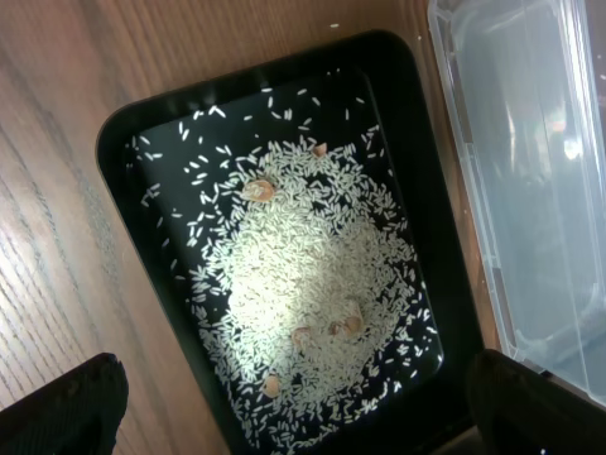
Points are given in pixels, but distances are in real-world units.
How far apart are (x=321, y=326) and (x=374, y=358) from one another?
0.054 metres

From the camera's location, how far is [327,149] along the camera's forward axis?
0.912 ft

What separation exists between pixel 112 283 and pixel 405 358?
0.223 m

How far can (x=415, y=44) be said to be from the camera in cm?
29.3

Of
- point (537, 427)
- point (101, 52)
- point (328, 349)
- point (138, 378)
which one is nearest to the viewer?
point (537, 427)

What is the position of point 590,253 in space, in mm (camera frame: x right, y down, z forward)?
(262, 24, 378)

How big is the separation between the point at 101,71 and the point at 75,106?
2.5 cm

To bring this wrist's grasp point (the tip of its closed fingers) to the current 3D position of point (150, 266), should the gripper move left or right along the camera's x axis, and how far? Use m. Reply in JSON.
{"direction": "left", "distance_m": 0.088}

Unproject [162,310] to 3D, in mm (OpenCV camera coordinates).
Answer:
(-90, 52, 258)

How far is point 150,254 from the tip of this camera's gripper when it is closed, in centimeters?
17.5

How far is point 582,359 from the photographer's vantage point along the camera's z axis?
1.106 feet

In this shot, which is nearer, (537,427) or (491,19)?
(537,427)

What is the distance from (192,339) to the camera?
0.867 ft

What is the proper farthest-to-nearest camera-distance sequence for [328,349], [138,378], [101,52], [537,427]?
[328,349] → [138,378] → [101,52] → [537,427]

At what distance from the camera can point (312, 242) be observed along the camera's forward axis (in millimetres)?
283

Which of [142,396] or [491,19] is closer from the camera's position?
[142,396]

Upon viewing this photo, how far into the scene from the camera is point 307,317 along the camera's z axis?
289 mm

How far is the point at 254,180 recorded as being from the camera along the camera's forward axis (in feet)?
0.864

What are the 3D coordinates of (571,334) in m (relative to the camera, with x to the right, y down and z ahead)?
(0.249, 0.099, 0.383)

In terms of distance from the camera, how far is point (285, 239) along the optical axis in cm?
27.6

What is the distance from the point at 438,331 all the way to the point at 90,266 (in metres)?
0.260

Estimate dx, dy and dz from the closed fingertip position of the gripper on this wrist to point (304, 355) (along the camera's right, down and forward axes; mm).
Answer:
(4, 58, 198)

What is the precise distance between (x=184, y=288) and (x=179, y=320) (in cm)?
2.0

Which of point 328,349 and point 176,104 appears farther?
point 328,349

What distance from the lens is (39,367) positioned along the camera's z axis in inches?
9.35

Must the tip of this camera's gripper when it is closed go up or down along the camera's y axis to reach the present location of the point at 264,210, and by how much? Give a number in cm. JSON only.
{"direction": "up", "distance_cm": 4.5}

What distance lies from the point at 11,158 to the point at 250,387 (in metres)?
0.203
